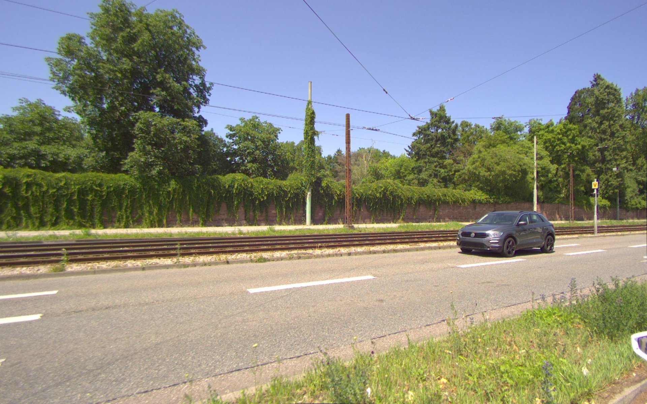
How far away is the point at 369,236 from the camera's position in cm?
1599

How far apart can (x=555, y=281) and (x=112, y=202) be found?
20429 millimetres

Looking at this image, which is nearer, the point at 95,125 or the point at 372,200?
the point at 95,125

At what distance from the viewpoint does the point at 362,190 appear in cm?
2770

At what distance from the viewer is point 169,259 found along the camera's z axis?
904 centimetres

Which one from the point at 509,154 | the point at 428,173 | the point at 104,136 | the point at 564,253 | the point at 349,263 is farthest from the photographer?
the point at 428,173

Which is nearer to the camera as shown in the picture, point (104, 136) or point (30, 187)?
point (30, 187)

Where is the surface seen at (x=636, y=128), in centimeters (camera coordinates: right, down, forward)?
(6211, -1467, 6644)

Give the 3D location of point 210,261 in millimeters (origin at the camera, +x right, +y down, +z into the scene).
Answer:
(-3111, 1467, 8939)

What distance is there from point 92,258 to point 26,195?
37.4ft

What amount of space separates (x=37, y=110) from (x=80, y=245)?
1817 cm

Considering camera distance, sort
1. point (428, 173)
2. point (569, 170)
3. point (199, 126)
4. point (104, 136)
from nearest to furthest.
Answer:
point (104, 136)
point (199, 126)
point (569, 170)
point (428, 173)

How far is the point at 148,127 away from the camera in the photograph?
21.0m

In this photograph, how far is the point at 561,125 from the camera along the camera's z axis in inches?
1732

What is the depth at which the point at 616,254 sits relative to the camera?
11.0 m

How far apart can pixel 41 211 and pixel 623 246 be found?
2685cm

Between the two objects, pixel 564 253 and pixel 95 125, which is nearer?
pixel 564 253

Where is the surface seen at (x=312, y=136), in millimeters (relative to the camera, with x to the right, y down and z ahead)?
(-975, -4896, 24967)

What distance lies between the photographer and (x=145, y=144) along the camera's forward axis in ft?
64.0

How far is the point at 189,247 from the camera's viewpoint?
1178 cm

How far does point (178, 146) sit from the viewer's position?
20.8 meters

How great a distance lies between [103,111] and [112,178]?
5.30 m

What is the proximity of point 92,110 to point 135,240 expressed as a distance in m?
13.8
